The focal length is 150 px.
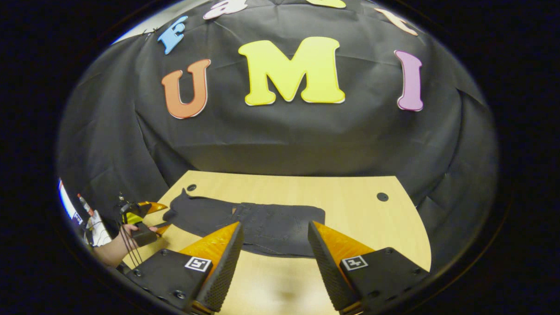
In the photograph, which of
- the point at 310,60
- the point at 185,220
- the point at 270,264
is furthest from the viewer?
the point at 185,220

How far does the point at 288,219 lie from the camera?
41.4 centimetres

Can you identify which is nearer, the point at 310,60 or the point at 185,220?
the point at 310,60

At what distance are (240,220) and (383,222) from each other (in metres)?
0.49

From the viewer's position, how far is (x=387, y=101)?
39.9cm

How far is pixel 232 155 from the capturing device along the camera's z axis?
2.045 feet

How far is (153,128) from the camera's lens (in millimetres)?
512

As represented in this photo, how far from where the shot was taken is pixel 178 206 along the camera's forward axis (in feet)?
1.57

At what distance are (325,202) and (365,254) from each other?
1.529ft

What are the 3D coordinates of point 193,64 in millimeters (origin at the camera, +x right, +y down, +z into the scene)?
(-355, -449, 412)

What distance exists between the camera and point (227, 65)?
0.42 m

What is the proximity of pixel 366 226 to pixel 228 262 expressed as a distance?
1.548 ft

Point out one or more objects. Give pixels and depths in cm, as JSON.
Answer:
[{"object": "light wooden table", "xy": [372, 225], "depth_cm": 37.2}]

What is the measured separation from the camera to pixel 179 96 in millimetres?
484

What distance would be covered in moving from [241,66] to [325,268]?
23.62 inches

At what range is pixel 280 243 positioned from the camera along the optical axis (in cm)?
33.9

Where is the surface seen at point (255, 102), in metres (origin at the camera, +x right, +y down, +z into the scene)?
(-0.083, -0.221, 0.482)

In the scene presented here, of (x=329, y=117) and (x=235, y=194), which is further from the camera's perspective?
(x=235, y=194)
